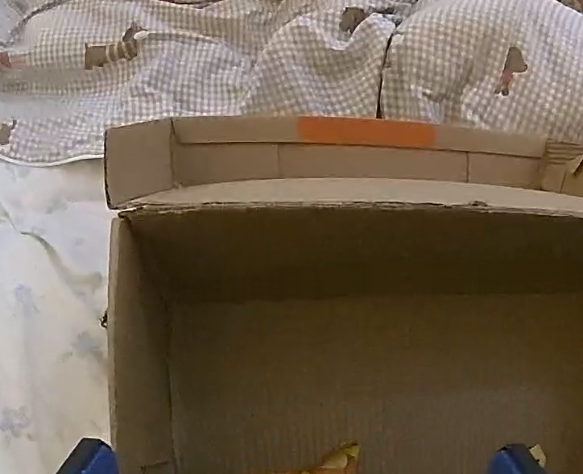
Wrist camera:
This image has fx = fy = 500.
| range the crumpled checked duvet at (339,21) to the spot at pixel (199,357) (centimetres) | 35.6 |
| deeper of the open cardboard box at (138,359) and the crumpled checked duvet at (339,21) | crumpled checked duvet |
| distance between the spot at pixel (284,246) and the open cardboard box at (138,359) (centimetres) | 6.8 |
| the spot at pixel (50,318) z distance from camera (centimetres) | 30.4 |
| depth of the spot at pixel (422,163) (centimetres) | 34.3 |
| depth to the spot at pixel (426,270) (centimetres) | 22.4 |
